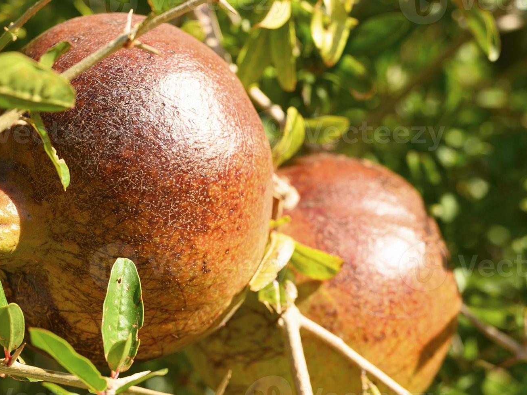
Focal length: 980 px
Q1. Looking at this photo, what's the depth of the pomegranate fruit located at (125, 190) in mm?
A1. 278 mm

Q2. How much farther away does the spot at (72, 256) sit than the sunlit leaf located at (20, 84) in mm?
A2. 70 mm

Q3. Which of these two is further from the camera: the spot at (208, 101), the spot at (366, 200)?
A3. The spot at (366, 200)

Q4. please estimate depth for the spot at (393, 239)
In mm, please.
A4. 363 mm

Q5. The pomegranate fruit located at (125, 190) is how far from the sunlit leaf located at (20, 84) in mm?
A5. 67 mm

